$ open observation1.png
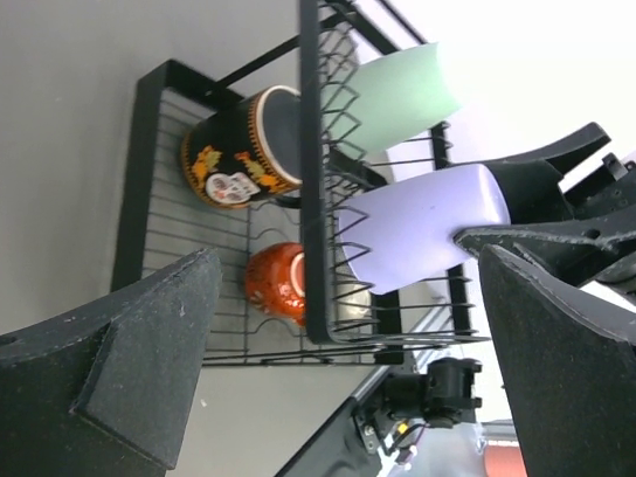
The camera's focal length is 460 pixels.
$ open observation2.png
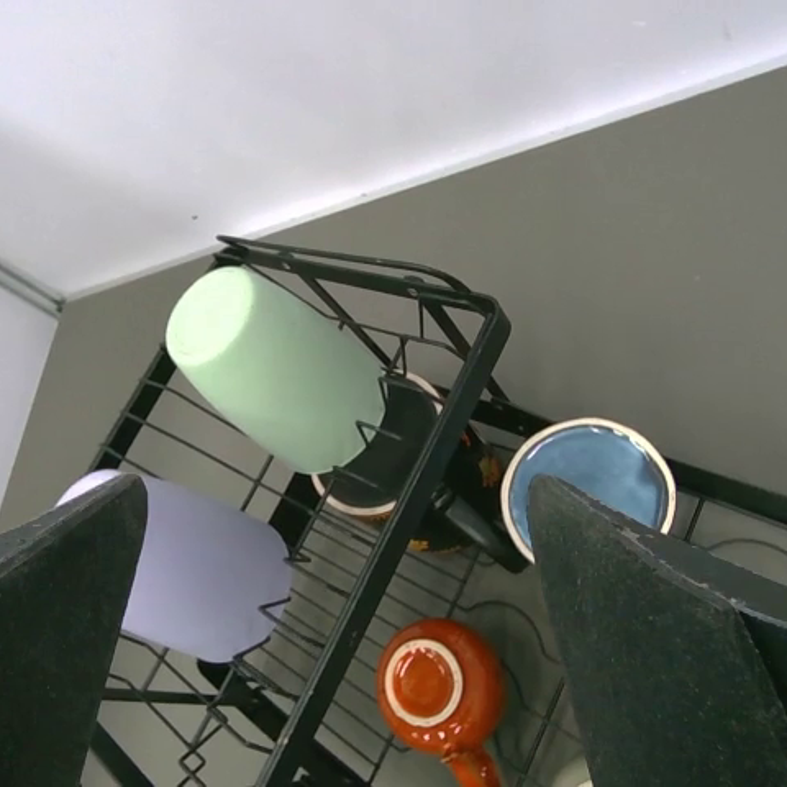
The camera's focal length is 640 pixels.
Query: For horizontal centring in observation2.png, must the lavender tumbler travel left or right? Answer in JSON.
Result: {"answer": "right"}
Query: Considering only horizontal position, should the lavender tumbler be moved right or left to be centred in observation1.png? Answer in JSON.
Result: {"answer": "left"}
